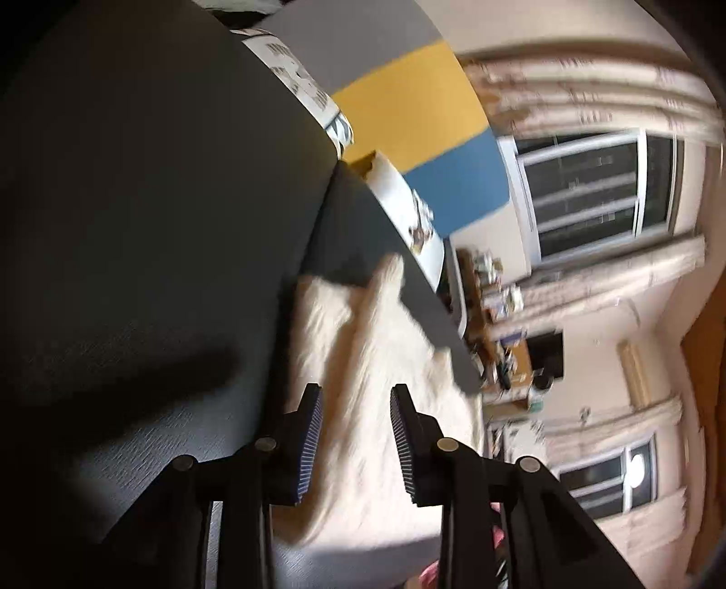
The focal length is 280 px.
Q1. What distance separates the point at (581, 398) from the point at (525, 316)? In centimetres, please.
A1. roughly 176.3 cm

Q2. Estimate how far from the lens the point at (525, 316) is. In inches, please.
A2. Estimated at 67.8 in.

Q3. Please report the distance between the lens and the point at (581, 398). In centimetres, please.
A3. That's 231.1 cm.

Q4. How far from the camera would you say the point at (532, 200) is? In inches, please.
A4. About 51.6 in from the camera.

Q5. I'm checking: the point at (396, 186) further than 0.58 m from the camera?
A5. yes

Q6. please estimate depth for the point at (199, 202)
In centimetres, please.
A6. Estimated at 15.4 cm.

